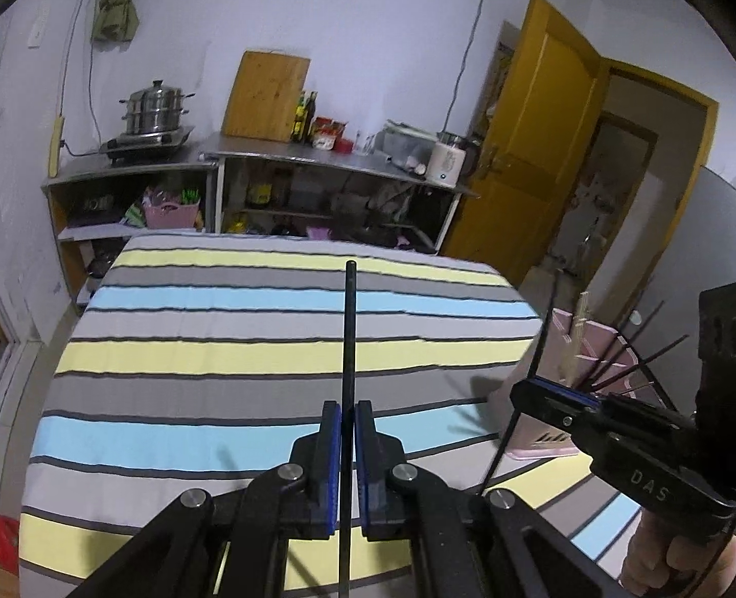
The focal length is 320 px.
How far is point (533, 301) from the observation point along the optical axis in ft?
7.63

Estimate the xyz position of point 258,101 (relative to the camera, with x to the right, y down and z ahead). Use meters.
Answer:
(-0.468, -0.896, 1.140)

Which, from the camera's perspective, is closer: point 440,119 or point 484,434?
point 484,434

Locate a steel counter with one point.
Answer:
[332,155]

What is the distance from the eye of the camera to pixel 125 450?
0.587ft

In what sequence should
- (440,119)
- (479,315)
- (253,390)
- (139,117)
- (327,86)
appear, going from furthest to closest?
1. (440,119)
2. (327,86)
3. (139,117)
4. (479,315)
5. (253,390)

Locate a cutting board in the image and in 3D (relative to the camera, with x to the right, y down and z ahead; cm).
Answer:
[266,96], at (-43.0, -91.8, 113.4)

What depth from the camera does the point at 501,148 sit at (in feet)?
4.33

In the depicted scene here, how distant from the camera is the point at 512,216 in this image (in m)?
1.63

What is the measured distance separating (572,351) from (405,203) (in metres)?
1.45

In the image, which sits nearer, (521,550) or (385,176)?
(521,550)

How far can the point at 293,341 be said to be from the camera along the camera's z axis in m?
0.34

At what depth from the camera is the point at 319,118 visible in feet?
4.25

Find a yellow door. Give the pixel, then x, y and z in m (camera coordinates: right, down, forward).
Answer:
[537,155], at (0.926, -0.801, 1.402)

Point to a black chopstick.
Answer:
(350, 339)

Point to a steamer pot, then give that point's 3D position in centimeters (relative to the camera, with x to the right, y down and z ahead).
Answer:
[156,106], at (-74.7, -73.4, 78.9)

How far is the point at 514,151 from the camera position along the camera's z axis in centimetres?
134.9

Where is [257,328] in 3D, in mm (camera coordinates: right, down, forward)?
(-126, 32, 342)

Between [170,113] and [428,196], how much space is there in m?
1.31

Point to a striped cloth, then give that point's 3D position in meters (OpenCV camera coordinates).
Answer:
(276, 349), at (-0.098, 0.054, 0.325)

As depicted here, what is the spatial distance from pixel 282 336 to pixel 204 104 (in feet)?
4.49

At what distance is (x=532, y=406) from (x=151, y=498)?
27.1 cm

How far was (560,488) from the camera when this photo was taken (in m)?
0.26
